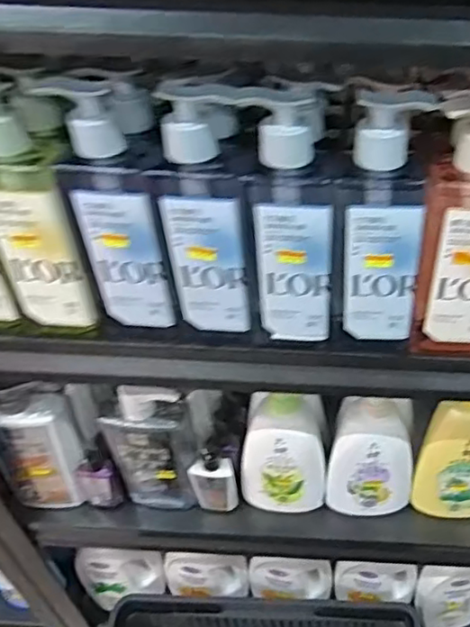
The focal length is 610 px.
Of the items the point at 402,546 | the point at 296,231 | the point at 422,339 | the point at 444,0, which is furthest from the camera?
the point at 402,546

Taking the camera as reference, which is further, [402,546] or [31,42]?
[402,546]

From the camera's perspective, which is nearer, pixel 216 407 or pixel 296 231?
pixel 296 231

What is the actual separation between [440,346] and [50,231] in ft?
1.11

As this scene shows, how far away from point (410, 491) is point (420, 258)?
0.41m

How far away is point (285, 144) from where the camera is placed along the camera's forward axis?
441 millimetres

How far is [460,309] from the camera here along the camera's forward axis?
0.49 meters

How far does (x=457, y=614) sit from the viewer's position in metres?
0.94

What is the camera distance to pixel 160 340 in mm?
577

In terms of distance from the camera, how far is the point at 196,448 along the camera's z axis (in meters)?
0.77

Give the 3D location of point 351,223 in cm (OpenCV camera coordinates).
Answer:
(8.9, -6.7, 45.6)

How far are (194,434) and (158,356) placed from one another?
0.697ft

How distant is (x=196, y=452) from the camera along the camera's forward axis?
2.522ft

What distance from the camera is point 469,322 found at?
495mm

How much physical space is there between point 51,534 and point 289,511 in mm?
332

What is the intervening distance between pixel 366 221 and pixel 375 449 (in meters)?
0.35

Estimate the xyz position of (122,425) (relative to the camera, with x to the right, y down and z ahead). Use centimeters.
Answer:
(-12.5, 13.1, 72.3)

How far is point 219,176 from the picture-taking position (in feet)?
1.55

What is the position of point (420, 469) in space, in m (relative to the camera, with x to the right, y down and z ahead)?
(0.236, 0.200, 0.738)

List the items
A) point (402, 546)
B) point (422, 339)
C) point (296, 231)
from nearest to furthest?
point (296, 231) < point (422, 339) < point (402, 546)

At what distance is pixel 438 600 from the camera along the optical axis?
36.41 inches

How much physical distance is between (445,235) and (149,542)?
652 mm
